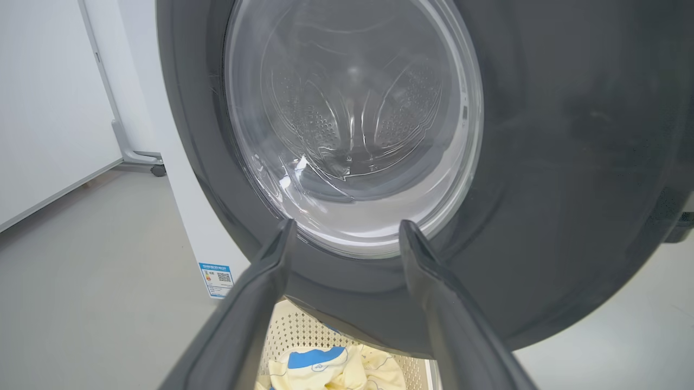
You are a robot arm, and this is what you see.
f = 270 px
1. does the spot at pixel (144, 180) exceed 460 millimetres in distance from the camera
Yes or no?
yes
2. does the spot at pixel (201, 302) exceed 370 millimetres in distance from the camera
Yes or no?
yes
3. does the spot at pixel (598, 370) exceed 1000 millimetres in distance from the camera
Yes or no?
no
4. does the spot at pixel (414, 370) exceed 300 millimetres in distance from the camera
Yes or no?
yes
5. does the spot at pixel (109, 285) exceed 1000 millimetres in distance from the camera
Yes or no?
no
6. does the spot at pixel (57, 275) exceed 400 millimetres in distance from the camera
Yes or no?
yes
